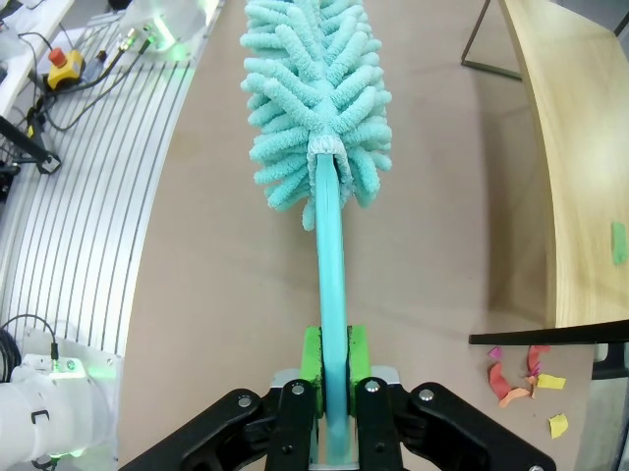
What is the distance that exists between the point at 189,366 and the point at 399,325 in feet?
0.785

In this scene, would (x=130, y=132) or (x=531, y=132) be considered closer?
(x=531, y=132)

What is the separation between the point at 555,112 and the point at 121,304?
642 mm

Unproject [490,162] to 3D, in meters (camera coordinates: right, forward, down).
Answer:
(0.233, 0.415, -0.107)

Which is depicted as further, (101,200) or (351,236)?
(101,200)

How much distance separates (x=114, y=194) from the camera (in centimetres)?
57.4

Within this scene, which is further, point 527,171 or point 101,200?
point 101,200

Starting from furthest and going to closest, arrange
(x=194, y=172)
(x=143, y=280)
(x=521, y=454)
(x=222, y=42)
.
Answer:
(x=222, y=42) → (x=194, y=172) → (x=143, y=280) → (x=521, y=454)

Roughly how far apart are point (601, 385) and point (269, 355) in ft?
4.694

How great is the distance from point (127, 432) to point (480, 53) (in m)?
0.733

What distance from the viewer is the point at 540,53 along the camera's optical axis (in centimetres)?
26.8

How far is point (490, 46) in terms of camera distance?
46.4cm

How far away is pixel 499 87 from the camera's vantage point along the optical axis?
0.444 meters

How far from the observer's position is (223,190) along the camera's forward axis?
0.417m

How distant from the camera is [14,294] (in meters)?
0.534

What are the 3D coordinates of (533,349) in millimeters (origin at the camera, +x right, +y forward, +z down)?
(265, 356, 128)

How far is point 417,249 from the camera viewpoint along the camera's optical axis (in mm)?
390

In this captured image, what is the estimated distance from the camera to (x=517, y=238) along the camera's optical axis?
389 mm

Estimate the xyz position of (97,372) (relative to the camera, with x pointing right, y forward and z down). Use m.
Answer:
(-0.361, 0.489, 0.216)

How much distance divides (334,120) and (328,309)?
70 mm

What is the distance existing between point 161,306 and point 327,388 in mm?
321

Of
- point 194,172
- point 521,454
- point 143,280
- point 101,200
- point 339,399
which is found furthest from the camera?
point 101,200

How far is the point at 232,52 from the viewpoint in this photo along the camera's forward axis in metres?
0.472
